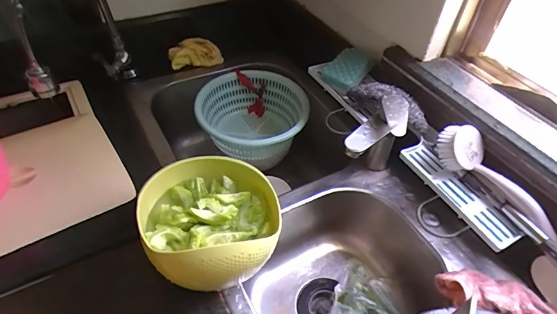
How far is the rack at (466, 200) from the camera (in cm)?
60.6
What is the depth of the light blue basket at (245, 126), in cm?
90.9
